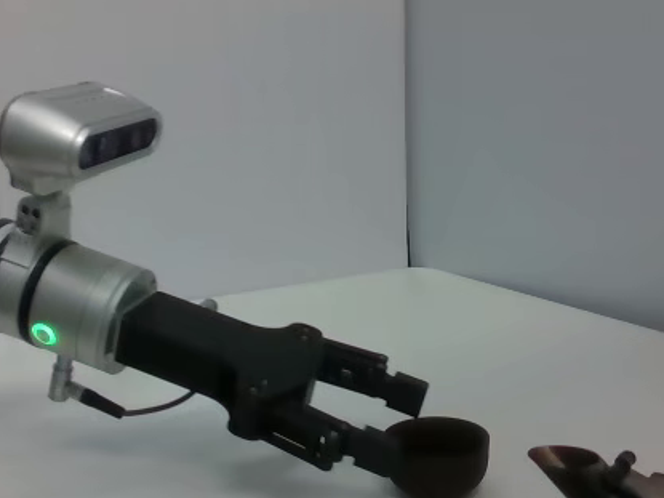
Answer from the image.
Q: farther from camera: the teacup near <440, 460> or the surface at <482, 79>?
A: The surface at <482, 79> is the farther one.
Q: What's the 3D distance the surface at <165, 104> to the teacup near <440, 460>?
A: Estimated: 508 mm.
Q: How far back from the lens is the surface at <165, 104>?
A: The surface at <165, 104> sits about 856 mm away.
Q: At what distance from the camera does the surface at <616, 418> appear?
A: Around 565 mm.
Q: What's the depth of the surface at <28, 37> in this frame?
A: That's 790 mm.
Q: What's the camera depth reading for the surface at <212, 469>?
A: Maybe 507 mm.
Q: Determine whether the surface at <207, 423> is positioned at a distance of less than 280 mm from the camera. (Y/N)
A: N
